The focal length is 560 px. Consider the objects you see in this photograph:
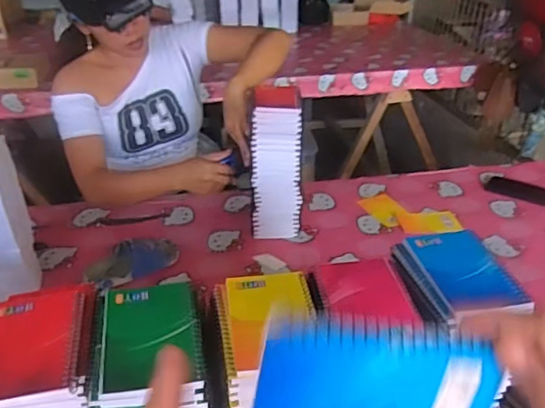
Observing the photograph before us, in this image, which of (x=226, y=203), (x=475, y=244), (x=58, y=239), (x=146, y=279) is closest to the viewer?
(x=475, y=244)

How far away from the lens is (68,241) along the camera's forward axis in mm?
1174

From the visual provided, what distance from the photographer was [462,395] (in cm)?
29.6

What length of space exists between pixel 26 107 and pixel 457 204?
1713mm

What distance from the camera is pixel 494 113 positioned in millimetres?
2433

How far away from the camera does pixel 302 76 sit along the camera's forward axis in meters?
2.426

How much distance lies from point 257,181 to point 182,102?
16.00 inches

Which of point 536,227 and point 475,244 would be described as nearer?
point 475,244

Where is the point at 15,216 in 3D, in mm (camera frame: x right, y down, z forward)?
(-421, 20, 950)

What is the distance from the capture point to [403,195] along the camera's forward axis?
1334 mm

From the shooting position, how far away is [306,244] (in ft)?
3.814

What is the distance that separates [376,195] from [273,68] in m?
0.395

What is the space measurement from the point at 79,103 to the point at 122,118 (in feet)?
0.325

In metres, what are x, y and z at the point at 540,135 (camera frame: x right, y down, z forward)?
(1.129, -0.291, 2.297)

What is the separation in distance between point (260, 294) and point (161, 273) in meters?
0.545

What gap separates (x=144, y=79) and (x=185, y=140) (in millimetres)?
174

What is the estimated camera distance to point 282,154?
42.07 inches

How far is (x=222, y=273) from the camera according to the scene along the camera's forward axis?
106.9cm

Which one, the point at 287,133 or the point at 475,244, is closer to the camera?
the point at 475,244

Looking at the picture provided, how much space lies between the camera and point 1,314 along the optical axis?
53.6cm

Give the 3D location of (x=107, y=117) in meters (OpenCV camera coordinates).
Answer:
(-0.381, -0.199, 1.325)

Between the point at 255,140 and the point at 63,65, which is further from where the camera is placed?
the point at 63,65

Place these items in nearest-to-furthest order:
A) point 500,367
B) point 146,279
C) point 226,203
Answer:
point 500,367
point 146,279
point 226,203
